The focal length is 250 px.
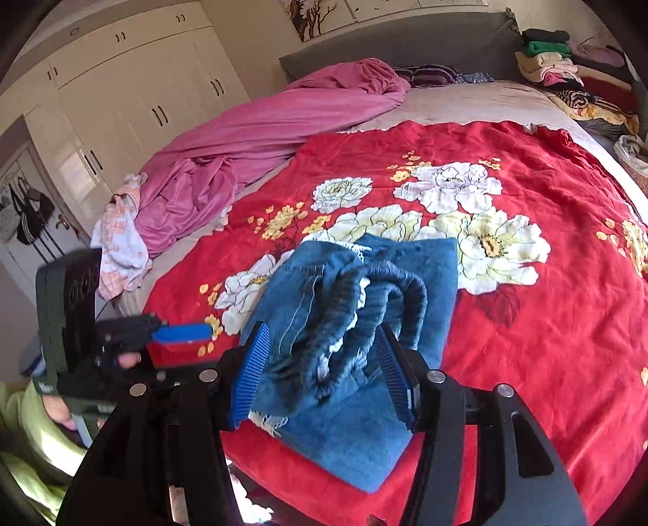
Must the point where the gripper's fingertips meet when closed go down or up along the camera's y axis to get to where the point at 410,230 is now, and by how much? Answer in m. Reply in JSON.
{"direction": "up", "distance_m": 0.081}

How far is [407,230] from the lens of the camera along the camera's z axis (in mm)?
297

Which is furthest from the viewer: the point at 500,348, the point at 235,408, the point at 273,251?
the point at 273,251

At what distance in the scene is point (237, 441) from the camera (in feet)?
0.636

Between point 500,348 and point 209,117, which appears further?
point 209,117

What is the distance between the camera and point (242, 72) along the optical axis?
218.1cm

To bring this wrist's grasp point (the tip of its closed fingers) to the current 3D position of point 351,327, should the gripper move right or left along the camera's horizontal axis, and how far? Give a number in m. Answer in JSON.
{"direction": "right", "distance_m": 0.021}

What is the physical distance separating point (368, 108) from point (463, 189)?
2.421 ft

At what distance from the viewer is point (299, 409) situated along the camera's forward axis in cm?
16.6

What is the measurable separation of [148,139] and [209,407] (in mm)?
2534

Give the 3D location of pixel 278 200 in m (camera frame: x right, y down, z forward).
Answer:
(-0.086, -0.129, 0.475)

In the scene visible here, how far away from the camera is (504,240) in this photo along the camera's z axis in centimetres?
23.2

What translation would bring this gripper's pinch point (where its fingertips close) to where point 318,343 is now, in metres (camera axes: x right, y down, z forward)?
(-0.004, 0.021, 0.048)

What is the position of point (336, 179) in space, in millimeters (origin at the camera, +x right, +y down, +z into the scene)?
(29, -165, 454)

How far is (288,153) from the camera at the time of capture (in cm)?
78.3

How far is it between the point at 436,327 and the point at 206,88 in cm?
299.2

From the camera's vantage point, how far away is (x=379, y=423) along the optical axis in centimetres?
15.3

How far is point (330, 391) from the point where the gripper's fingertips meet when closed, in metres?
0.071

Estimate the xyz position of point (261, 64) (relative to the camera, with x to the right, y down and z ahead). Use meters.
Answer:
(-0.666, -2.251, 2.028)

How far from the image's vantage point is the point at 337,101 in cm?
76.7

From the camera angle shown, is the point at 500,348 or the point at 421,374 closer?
the point at 421,374

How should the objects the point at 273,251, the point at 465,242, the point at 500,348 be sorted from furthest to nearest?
1. the point at 273,251
2. the point at 465,242
3. the point at 500,348

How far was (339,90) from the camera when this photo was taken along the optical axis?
0.785 meters

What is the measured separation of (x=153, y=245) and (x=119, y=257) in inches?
4.94

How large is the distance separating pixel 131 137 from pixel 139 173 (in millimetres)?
1443

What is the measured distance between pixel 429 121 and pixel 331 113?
34.1cm

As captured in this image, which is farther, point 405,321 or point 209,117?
point 209,117
